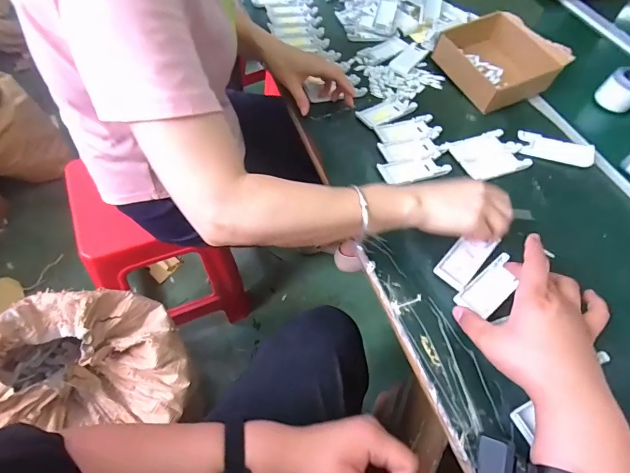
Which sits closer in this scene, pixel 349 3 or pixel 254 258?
pixel 349 3

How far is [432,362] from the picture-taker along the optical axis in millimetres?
407

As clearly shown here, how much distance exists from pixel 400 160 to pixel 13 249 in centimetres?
125.3

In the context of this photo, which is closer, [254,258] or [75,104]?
[75,104]

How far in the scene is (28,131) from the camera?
1.168 metres

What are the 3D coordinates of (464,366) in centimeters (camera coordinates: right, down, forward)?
(16.0, 14.0, 41.5)

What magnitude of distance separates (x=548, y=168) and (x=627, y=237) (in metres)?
0.140

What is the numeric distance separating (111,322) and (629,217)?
78.7cm

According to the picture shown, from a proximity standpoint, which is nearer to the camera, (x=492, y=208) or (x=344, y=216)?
(x=344, y=216)

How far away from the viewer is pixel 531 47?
65.6 cm

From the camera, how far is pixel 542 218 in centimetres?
56.2

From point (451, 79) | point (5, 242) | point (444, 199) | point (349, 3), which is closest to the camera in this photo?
point (444, 199)

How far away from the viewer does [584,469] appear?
296 mm

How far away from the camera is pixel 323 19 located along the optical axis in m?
0.751

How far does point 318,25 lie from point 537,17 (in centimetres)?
55.3

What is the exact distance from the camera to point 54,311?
58.2 cm

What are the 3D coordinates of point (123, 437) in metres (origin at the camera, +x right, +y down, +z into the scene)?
(-0.189, 0.199, 0.356)

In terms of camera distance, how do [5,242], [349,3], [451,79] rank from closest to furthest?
[451,79] < [349,3] < [5,242]

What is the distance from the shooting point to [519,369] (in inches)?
14.03

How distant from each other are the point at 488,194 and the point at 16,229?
1381mm

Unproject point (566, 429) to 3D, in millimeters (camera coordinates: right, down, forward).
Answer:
(201, 155, 314)

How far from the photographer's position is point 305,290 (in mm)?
1179

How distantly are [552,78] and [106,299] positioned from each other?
2.750 feet
